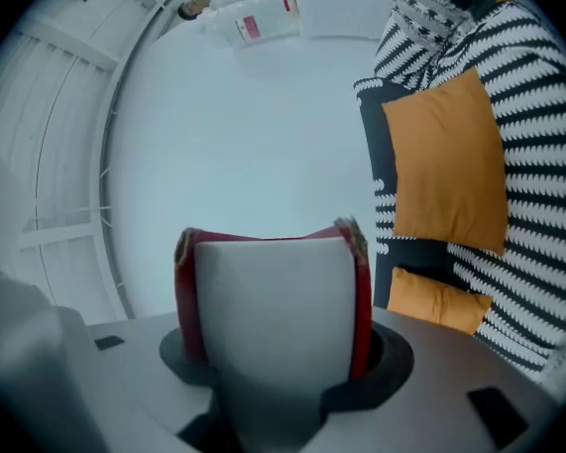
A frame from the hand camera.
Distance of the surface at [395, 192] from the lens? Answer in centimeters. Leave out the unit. 45.7
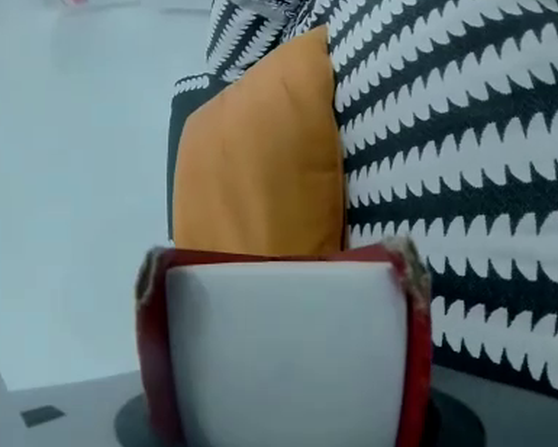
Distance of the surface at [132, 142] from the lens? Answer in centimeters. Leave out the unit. 54.6
